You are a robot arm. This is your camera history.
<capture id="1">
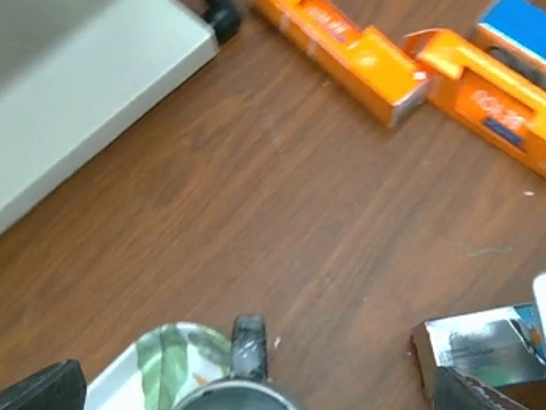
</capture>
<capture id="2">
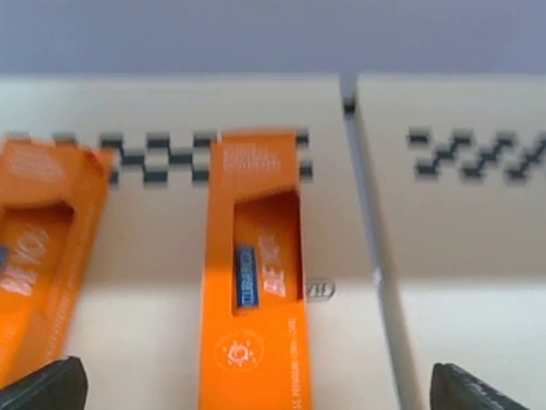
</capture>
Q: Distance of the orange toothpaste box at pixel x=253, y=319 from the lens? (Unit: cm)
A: From the look of it, the orange toothpaste box at pixel x=253, y=319 is 20.5 centimeters from the camera.
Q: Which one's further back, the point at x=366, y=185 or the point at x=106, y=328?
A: Checking the point at x=366, y=185 against the point at x=106, y=328, the farther from the camera turns out to be the point at x=366, y=185.
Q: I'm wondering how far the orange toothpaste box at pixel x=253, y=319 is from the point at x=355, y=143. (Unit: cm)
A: The distance separating the point at x=355, y=143 and the orange toothpaste box at pixel x=253, y=319 is roughly 15.9 centimeters.
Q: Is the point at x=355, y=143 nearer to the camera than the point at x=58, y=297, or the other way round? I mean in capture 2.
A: Measured from the camera, the closer of the point at x=58, y=297 and the point at x=355, y=143 is the point at x=58, y=297.
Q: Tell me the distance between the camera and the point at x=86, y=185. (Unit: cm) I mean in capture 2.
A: The z-distance from the camera to the point at x=86, y=185 is 27.8 centimeters.
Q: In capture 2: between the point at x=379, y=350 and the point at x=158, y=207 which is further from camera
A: Of the pair the point at x=379, y=350 and the point at x=158, y=207, the one farther out is the point at x=158, y=207.
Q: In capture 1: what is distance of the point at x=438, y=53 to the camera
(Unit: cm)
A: The camera sees the point at x=438, y=53 at a depth of 44.8 centimeters.
